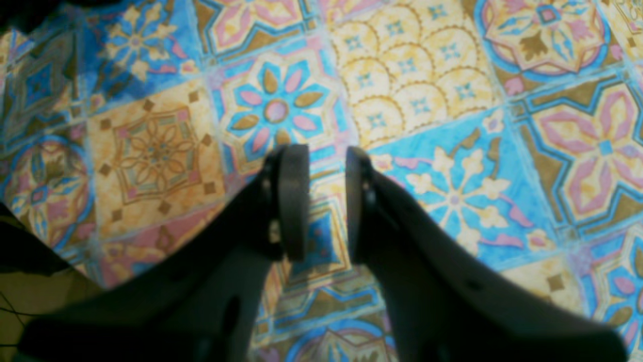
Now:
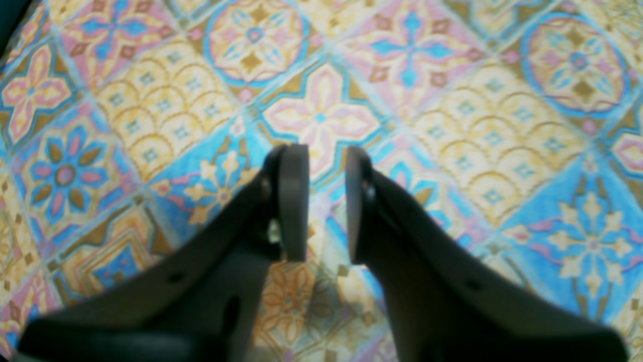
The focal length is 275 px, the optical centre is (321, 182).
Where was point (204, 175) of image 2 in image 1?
[436, 166]
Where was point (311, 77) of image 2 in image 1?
[610, 90]
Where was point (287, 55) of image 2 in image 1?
[584, 52]
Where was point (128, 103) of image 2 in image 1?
[365, 51]
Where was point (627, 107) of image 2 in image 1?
out of view
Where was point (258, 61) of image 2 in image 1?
[543, 48]
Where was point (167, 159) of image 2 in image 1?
[395, 131]
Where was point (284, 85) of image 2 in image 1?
[570, 89]
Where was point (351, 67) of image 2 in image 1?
out of view
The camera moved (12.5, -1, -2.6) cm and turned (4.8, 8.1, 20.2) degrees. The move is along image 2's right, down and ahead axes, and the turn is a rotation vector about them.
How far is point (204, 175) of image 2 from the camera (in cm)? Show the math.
In image 1: (436, 166)
Lens distortion: small
With the camera's turn undone = (436, 166) rotated by (-4.8, -8.1, -20.2) degrees = (385, 159)
Disparity in x = 385 − 204 = 181 px
Pixels from centre = 385 − 321 = 64 px
Depth = (focal length × move right − pixels from centre × move ahead) / disparity = (275 × 12.5 − 64 × (-2.6)) / 181 = (3437.5 − (-166.4)) / 181 = 3603.9 / 181 = 19.9 cm
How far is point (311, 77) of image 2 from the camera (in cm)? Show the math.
In image 1: (610, 90)
Lens distortion: small
With the camera's turn undone = (610, 90) rotated by (-4.8, -8.1, -20.2) degrees = (495, 50)
Disparity in x = 495 − 311 = 184 px
Pixels from centre = 495 − 321 = 174 px
Depth = (focal length × move right − pixels from centre × move ahead) / disparity = (275 × 12.5 − 174 × (-2.6)) / 184 = (3437.5 − (-452.4)) / 184 = 3889.9 / 184 = 21.1 cm
